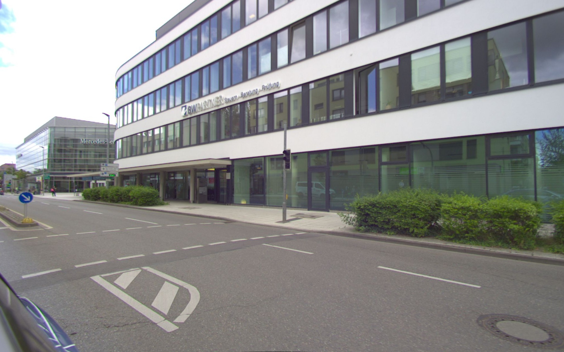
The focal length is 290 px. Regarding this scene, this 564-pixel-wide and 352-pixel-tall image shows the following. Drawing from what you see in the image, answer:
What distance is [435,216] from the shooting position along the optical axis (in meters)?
9.04

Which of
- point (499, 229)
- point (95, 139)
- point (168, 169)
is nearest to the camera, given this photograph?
point (499, 229)

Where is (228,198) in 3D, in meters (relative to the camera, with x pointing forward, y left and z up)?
(20.53, 3.41, -1.57)

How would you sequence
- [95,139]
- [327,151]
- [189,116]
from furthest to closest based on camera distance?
[95,139], [189,116], [327,151]

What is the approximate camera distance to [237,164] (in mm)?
20958

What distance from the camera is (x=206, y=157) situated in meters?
22.4

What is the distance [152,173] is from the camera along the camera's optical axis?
1267 inches

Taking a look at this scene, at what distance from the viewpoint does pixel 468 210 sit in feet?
26.0

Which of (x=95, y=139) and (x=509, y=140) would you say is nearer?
(x=509, y=140)

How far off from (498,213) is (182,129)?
76.1 ft

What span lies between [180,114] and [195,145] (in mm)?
3682

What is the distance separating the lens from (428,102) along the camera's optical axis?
11942 mm

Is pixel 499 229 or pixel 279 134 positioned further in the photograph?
pixel 279 134

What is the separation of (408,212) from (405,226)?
0.45 meters

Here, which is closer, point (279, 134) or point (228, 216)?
point (228, 216)

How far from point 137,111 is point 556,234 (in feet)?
111

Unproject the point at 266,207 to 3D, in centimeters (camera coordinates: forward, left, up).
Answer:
(1821, 68, -197)

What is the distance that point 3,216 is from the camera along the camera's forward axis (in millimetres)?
12311

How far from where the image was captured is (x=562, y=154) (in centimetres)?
931

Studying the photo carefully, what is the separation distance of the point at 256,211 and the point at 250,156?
4.53m

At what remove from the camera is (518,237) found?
7.35 metres

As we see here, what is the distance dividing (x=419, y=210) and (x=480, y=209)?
4.81 feet

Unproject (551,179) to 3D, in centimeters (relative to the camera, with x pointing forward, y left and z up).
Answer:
(955, -894, -13)
